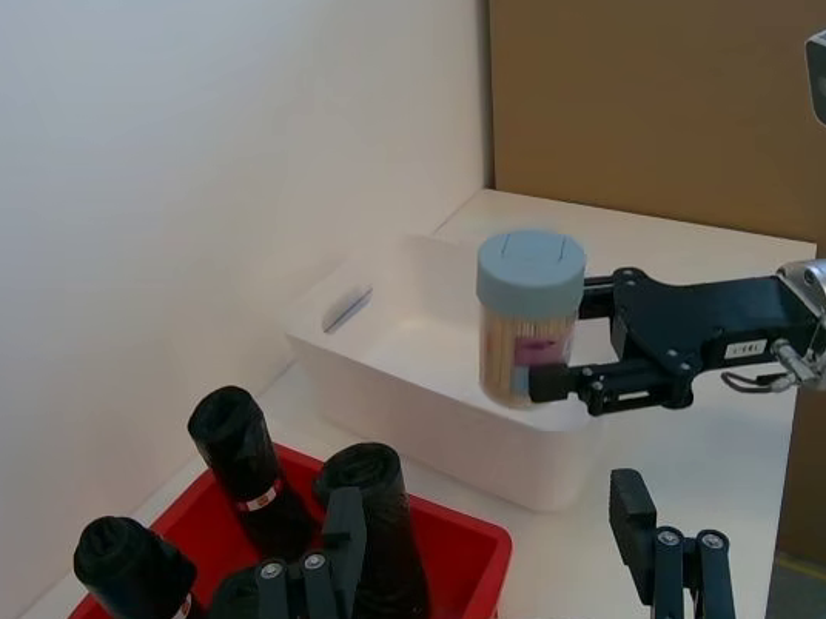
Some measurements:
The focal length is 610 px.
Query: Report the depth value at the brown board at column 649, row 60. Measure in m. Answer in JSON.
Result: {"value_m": 0.794}
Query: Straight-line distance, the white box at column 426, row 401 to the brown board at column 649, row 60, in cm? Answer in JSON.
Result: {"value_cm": 57.6}
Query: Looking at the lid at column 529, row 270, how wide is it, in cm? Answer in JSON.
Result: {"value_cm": 4.7}
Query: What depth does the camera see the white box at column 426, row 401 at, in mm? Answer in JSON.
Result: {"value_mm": 473}
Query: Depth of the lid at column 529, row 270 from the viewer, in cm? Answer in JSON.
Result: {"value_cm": 27.2}
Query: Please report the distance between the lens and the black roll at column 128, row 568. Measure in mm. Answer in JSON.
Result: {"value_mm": 315}
